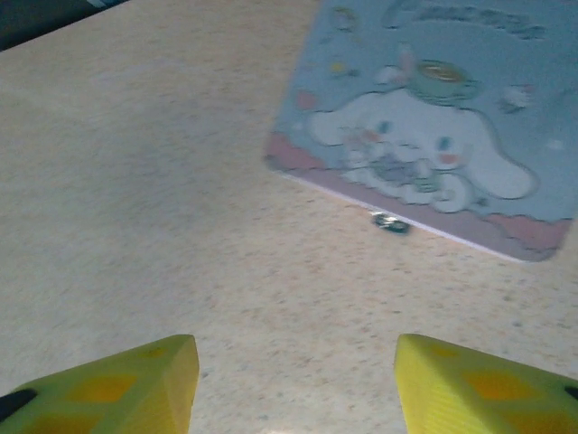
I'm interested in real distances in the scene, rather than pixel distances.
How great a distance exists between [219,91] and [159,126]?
8.5cm

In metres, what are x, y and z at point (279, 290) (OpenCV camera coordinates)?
(-0.010, 0.061, 0.311)

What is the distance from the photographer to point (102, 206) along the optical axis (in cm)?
42.1

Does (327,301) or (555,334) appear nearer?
(555,334)

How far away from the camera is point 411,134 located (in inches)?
7.82

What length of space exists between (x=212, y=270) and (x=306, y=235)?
10.5 centimetres

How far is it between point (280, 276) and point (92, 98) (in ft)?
1.131

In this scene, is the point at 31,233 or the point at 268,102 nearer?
the point at 268,102

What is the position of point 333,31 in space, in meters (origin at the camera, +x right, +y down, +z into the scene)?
(0.027, -0.120, 0.223)

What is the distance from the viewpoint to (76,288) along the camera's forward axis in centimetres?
43.2

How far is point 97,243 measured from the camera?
1.377 ft

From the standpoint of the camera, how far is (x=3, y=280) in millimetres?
504

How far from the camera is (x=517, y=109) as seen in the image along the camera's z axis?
0.177 metres

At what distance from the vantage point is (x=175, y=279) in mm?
363

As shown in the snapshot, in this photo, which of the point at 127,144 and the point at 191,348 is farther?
the point at 127,144

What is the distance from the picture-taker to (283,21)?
1.082 ft

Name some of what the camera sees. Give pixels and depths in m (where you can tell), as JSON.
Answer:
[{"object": "small dark padlock", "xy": [390, 221]}, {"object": "tin", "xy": [424, 117], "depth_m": 0.196}]

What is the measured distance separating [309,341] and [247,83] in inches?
9.64
